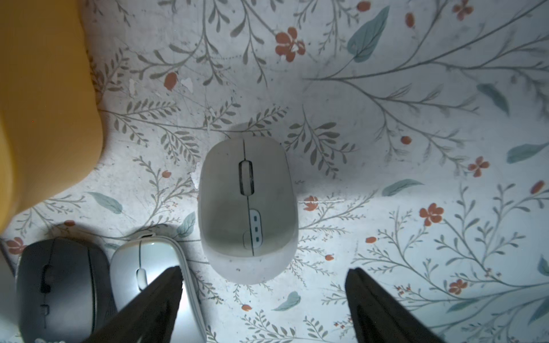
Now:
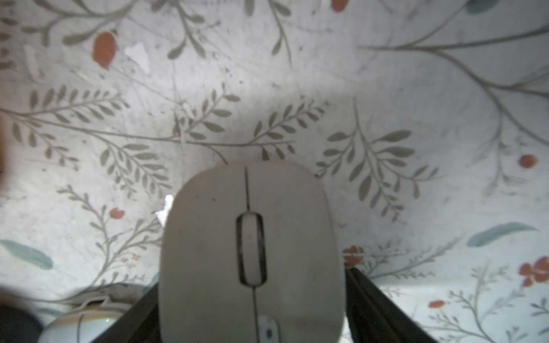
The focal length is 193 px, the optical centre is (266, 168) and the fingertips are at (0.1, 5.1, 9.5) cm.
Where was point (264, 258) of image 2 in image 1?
[253, 182]
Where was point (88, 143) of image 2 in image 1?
[155, 131]
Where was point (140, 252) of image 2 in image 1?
[178, 201]
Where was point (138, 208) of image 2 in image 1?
[179, 170]
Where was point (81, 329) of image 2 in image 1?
[141, 248]
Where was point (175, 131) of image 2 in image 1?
[204, 123]
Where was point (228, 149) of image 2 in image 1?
[234, 134]
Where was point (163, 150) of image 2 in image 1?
[197, 134]
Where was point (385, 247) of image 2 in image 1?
[330, 197]
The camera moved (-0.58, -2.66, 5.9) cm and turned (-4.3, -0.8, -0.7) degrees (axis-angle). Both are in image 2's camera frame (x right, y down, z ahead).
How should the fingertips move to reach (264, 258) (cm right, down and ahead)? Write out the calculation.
Same point in image 1: (253, 182)
Lens distortion: small
Corrected for the turn = (253, 182) rotated by (4.3, 0.8, 0.7) degrees = (256, 167)
Parallax in y = 167 - 258 = -91 px
Pixels from centre = 167 - 168 = -1 px
Depth = (focal length · move down - pixels from centre · move ahead) / parallax = (193 · (-2.66) - (-1) · 5.9) / (-91) = (-513.38 - (-5.9)) / (-91) = -507.48 / (-91) = 5.6 cm
Right of the camera = (x - centre x) · depth / focal length = (264 - 266) · 5.6 / 193 = -0.1 cm
Down from the camera = (y - centre y) · depth / focal length = (258 - 168) · 5.6 / 193 = 2.6 cm
Offset = (right, down, depth) - fingertips = (-0.1, 2.6, 5.6) - (0.1, 5.1, 9.5) = (-0.2, -2.5, -3.9) cm
Between the fingers? no
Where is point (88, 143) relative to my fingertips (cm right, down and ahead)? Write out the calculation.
Same point in image 1: (155, 131)
Lens distortion: small
Corrected for the turn = (155, 131) rotated by (4.3, 0.8, 0.7) degrees = (157, 115)
Parallax in x = 157 - 88 = 69 px
Pixels from centre = 157 - 266 = -109 px
Depth = (focal length · move right - pixels from centre · move ahead) / parallax = (193 · (-0.58) - (-109) · 5.9) / 69 = (-111.94 - (-643.1)) / 69 = 531.16 / 69 = 7.7 cm
Right of the camera = (x - centre x) · depth / focal length = (88 - 266) · 7.7 / 193 = -7.1 cm
Down from the camera = (y - centre y) · depth / focal length = (143 - 168) · 7.7 / 193 = -1.0 cm
Offset = (right, down, depth) - fingertips = (-7.1, -1.0, 7.7) - (0.1, 5.1, 9.5) = (-7.2, -6.1, -1.8) cm
Between the fingers? no
